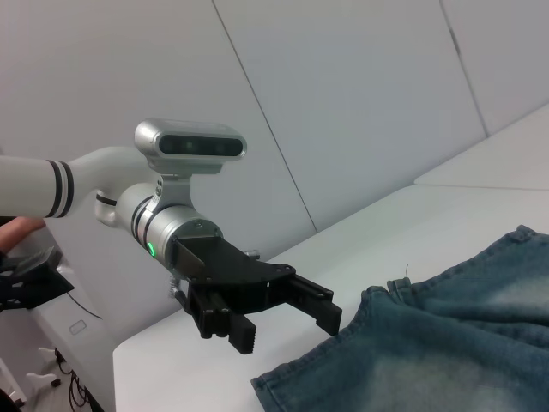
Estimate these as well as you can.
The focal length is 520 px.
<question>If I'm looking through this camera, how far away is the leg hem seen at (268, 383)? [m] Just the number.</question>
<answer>0.493</answer>
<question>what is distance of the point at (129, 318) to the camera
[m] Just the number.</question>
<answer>0.882</answer>
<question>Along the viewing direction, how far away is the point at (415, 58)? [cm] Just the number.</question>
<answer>96.2</answer>
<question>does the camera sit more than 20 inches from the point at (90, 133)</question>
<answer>yes</answer>
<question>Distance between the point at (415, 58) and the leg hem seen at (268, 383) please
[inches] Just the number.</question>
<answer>27.3</answer>
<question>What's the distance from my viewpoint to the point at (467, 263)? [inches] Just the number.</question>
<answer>22.3</answer>
